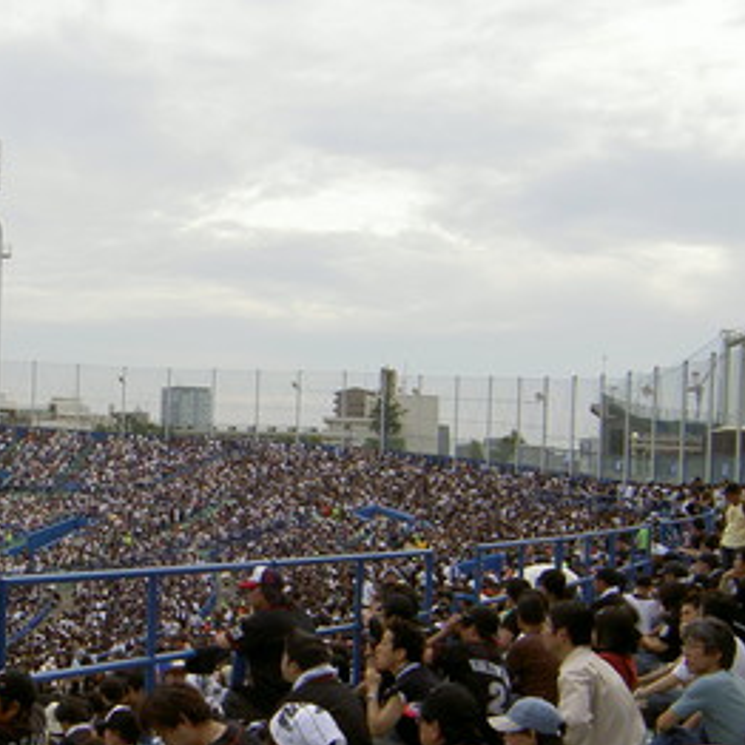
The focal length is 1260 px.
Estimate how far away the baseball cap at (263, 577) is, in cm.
700.0
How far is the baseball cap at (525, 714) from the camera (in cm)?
460.0
